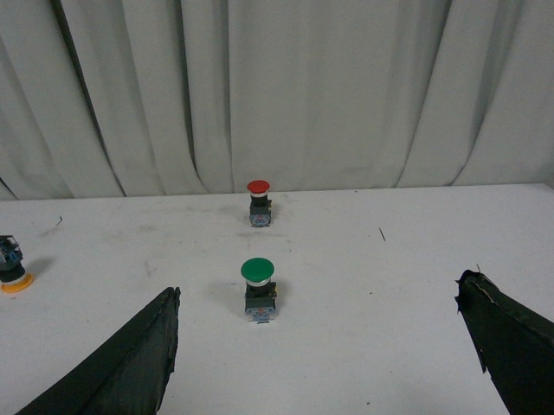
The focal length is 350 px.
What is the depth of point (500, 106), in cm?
59.5
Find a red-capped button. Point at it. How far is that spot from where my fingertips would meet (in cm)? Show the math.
Where the fingertips would meet: pixel (304, 289), depth ~ 10.0 cm
Red-capped button: pixel (258, 186), depth ~ 57.8 cm
Forward = object depth - fingertip depth = 57.8 - 10.0 = 47.8 cm
Right of the fingertips ~ -4.0 cm
Down from the fingertips ~ -6.5 cm
Total distance = sqrt(forward**2 + right**2 + down**2) = sqrt(47.8**2 + (-4.0)**2 + (-6.5)**2) = 48.4 cm
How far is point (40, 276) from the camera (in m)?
0.512
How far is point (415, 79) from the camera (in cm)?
58.1
